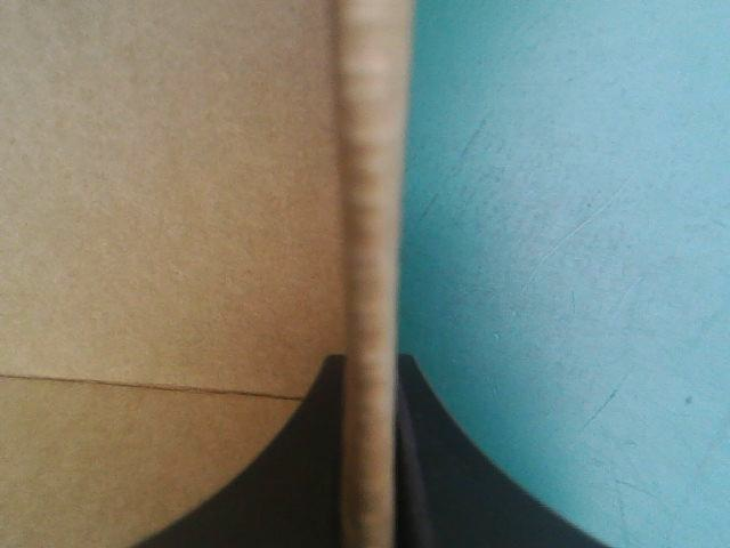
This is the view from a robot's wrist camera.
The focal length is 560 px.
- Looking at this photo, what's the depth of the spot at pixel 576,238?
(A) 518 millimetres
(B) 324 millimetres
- (B)
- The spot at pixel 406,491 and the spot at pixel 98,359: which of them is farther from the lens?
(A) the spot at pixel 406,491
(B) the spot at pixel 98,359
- (B)
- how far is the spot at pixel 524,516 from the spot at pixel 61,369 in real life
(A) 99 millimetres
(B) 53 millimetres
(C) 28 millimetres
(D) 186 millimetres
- (D)
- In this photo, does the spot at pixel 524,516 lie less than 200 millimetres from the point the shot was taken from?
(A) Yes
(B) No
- (A)
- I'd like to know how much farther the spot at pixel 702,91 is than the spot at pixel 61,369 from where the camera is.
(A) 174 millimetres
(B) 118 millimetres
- (B)
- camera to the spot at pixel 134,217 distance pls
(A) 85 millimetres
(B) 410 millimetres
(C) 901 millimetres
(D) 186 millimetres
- (D)
